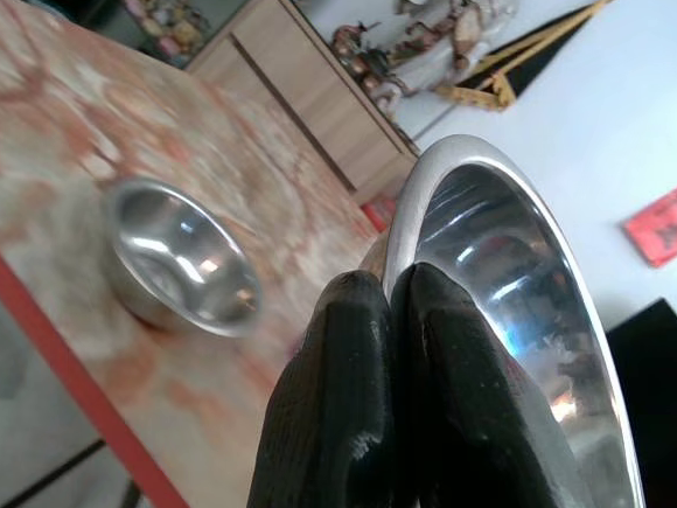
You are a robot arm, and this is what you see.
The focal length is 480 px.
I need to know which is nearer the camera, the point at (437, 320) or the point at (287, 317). The point at (437, 320) is closer to the camera.
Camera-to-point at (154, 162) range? Maybe 435 mm.
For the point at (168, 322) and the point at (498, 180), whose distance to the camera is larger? the point at (168, 322)
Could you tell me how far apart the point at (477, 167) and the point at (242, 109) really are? The distance is about 715 mm.
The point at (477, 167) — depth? I'd estimate 149 mm.
